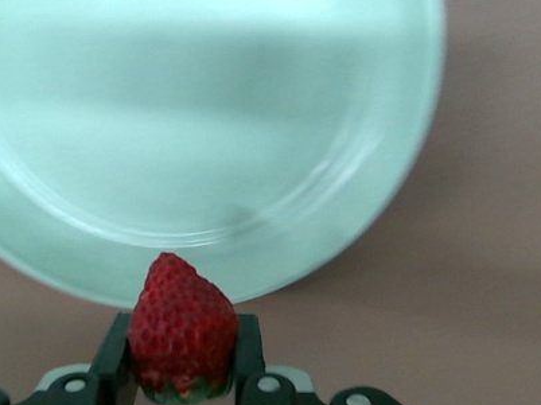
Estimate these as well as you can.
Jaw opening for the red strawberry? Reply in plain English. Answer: To fit around the red strawberry, the fingers should spread 29 mm.
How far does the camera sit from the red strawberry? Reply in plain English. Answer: The red strawberry lies at roughly 133 mm from the camera.
